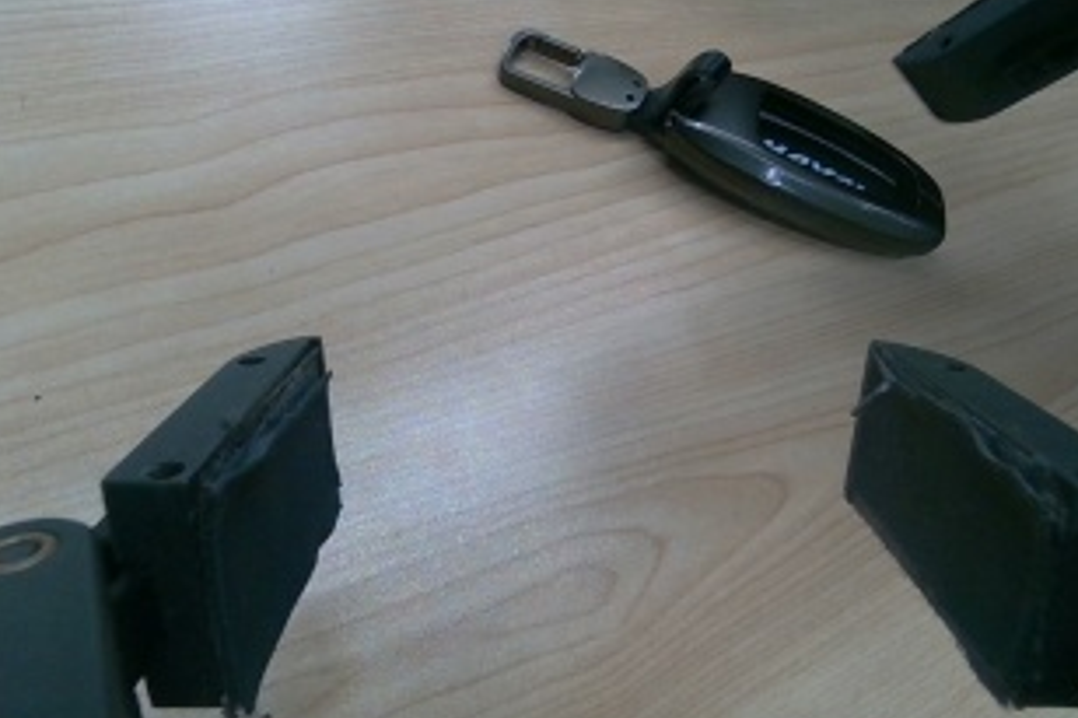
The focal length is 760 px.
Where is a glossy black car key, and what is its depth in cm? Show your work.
Position in the image: (775, 148)
Edges: (536, 31), (944, 233)
Apparent span = √((944 − 536)² + (233 − 31)²) = 455 px
Actual span ≈ 13.1 cm
Distance = focal length × actual span / apparent span = 760 × 13.1 / 455 = 21.9 cm
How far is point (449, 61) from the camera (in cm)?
21.5
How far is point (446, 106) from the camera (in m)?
0.207
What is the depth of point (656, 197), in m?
0.211
